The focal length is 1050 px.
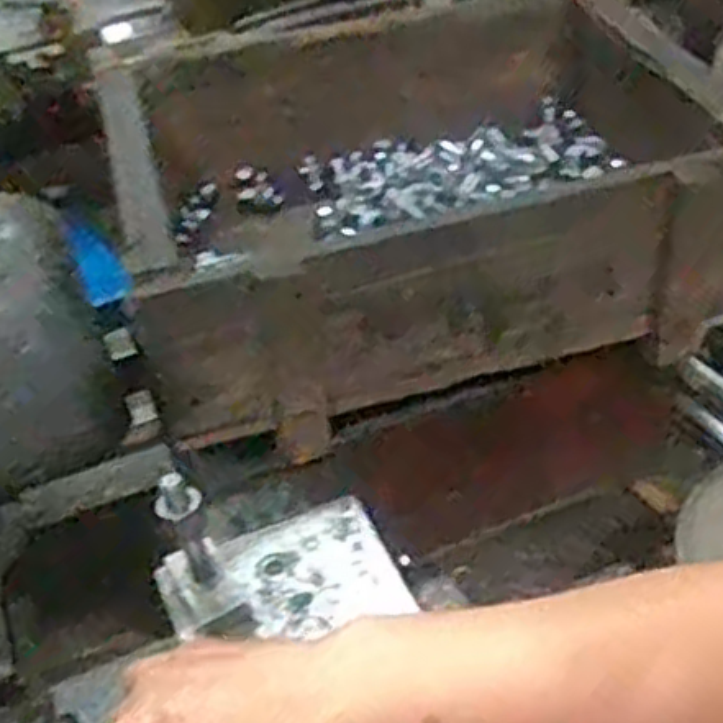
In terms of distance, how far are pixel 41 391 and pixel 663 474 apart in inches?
18.39

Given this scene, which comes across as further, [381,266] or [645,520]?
[645,520]

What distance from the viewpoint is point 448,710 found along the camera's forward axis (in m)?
0.342

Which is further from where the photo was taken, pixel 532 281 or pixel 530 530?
pixel 530 530

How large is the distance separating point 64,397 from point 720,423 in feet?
1.672

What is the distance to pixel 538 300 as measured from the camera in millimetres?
631

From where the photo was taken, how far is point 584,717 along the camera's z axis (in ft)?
1.087

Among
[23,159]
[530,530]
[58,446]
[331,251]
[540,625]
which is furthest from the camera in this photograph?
[23,159]

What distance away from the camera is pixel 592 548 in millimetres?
794

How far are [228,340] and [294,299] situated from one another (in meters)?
0.046

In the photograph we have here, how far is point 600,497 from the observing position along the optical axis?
80.7 cm

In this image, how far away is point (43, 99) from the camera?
1.249 m

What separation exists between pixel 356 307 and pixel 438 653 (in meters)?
0.299

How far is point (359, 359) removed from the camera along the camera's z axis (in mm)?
638

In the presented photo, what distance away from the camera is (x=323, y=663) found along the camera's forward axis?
1.218ft

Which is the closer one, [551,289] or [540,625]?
[540,625]

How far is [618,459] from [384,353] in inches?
11.01

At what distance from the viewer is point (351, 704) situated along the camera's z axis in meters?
0.356

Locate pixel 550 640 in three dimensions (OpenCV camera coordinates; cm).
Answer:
(6.2, 9.1, 33.7)

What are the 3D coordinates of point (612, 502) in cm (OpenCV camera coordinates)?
(19.6, 11.0, 80.6)

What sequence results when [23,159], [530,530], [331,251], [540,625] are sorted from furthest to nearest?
[23,159] > [530,530] > [331,251] > [540,625]

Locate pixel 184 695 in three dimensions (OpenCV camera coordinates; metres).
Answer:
(-0.064, 0.122, 0.383)

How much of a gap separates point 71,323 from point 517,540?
36.0 cm
